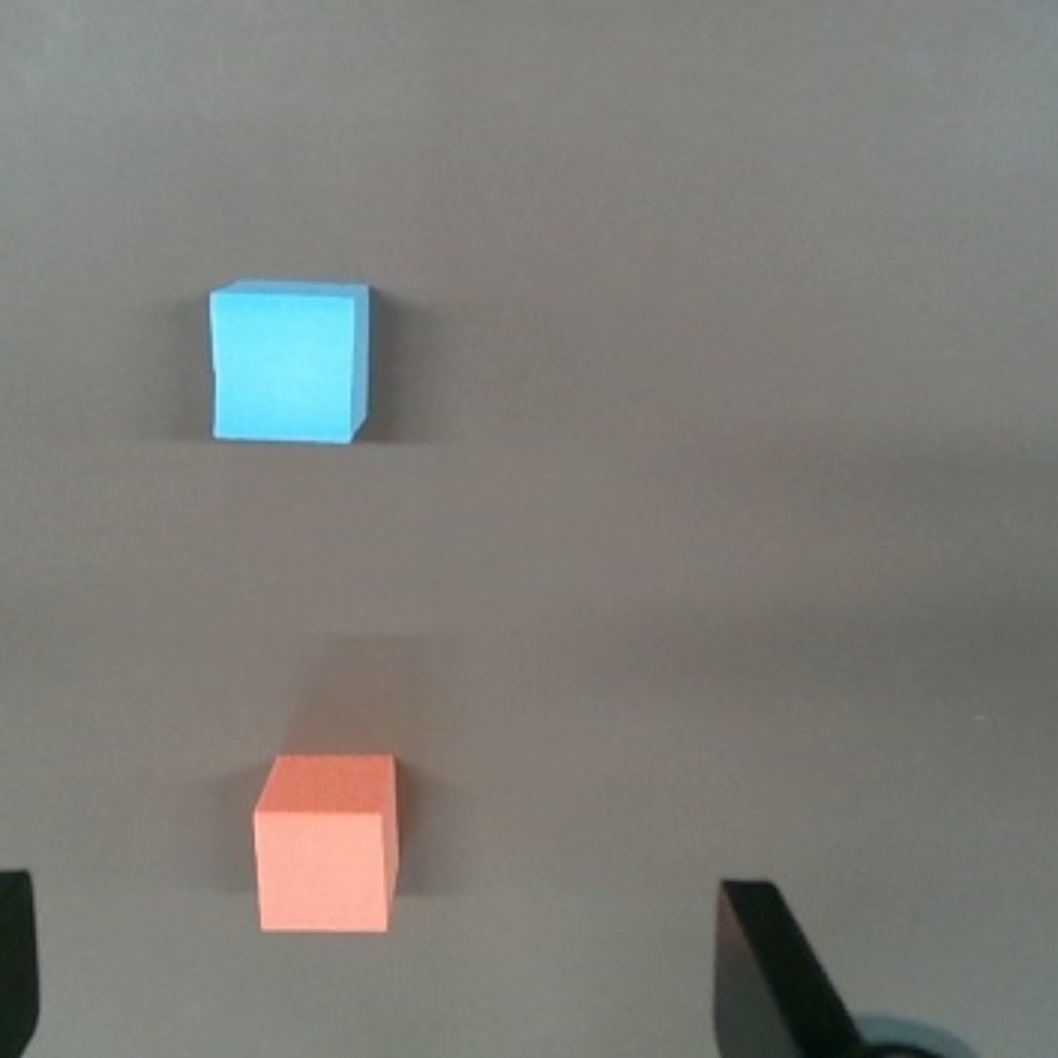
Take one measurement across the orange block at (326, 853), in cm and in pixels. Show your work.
Real size ≈ 8.3 cm
Edges: (326, 756), (326, 933)
Size in pixels = 933 − 756 = 177 px
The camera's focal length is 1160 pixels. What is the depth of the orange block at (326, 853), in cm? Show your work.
Depth = focal length × real size ÷ size in pixels = 1160 × 8.3 ÷ 177 = 54.4 cm
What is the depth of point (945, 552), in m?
0.550
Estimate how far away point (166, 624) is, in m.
0.571
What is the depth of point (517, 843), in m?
0.596
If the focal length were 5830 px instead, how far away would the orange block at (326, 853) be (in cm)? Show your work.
Depth = focal length × real size ÷ size in pixels = 5830 × 8.3 ÷ 177 = 273.4 cm
